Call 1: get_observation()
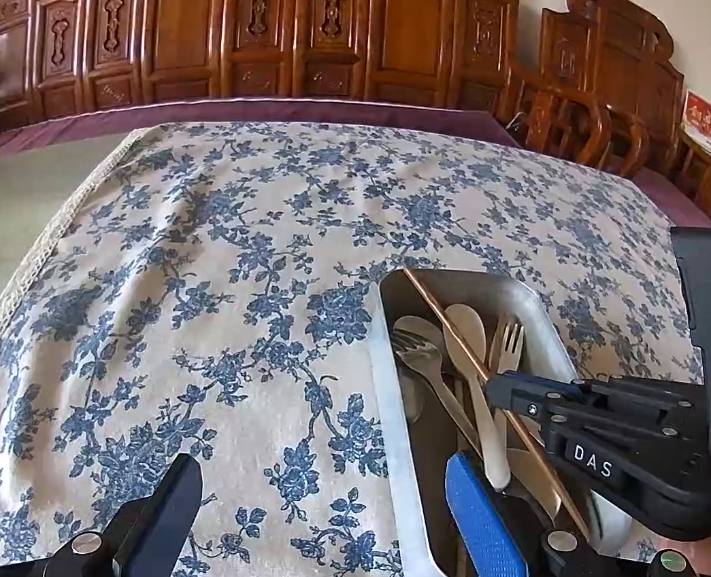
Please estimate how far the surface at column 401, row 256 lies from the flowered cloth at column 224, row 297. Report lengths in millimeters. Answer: 166 millimetres
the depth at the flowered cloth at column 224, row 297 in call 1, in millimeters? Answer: 327 millimetres
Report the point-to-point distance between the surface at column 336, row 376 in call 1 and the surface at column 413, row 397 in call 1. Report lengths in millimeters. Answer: 55 millimetres
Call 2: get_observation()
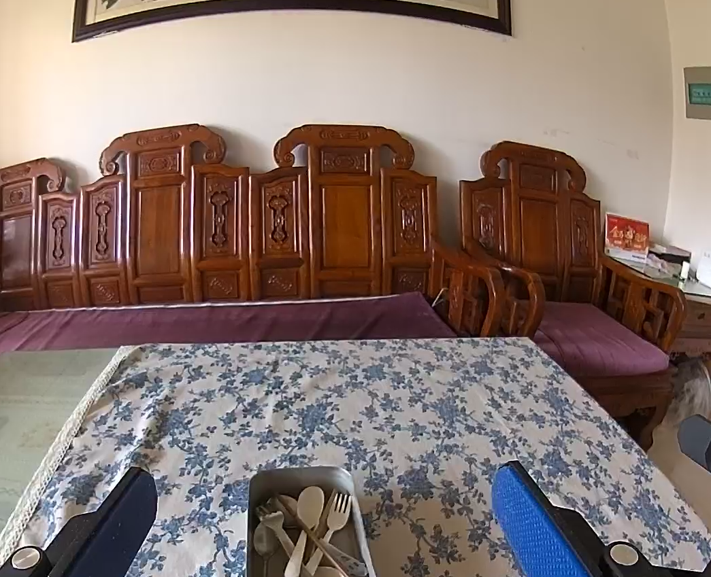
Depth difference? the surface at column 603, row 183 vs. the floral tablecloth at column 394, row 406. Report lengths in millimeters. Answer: 995 millimetres
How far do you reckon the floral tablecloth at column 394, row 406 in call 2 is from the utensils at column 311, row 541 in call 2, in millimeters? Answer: 329 millimetres
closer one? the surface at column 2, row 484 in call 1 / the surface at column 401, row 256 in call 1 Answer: the surface at column 2, row 484 in call 1
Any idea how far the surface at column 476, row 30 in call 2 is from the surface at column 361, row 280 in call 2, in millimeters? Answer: 1173 millimetres
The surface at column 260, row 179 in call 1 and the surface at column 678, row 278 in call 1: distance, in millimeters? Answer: 589 millimetres
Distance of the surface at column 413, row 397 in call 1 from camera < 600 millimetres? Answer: yes
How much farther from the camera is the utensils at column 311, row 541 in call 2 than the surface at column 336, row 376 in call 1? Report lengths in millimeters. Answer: 112 millimetres
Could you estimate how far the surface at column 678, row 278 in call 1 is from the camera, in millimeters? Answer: 475 millimetres
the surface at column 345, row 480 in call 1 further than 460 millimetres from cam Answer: no
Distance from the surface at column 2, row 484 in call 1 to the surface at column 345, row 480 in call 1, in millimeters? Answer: 225 millimetres
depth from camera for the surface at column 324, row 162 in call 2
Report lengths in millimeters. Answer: 1516 millimetres
